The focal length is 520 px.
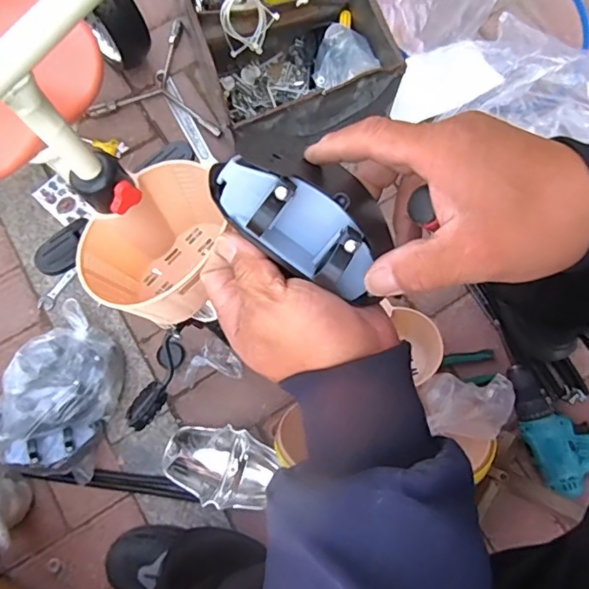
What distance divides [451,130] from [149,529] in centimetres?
69.0

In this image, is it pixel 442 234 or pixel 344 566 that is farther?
pixel 442 234

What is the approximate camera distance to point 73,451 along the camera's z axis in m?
0.704

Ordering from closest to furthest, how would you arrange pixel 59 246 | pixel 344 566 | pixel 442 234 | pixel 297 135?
pixel 344 566 < pixel 442 234 < pixel 59 246 < pixel 297 135

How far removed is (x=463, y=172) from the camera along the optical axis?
0.251 metres

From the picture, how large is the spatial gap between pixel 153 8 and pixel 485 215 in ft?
2.904

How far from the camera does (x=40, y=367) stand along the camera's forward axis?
2.289ft

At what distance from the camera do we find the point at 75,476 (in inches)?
29.19

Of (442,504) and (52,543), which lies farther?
(52,543)

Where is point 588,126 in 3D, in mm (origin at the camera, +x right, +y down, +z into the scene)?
(488, -280, 863)

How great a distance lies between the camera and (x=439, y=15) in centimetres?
89.4

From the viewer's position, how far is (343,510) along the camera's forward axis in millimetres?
243

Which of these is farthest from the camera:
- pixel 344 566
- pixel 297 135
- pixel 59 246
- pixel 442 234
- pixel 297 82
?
pixel 297 82

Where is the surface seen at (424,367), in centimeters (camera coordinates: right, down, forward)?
(19.8, 11.0, 81.0)

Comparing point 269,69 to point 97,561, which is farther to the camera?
point 269,69

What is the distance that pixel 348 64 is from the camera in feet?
2.597

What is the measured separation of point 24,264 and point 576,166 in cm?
79.7

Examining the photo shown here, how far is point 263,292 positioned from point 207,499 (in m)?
0.540

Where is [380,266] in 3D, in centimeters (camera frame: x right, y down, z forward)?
(4.5, -1.5, 27.7)

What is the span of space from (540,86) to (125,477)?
0.898 meters

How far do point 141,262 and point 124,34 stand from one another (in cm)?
46.1

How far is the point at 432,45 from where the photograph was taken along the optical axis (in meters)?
0.892

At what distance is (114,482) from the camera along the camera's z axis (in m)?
0.756
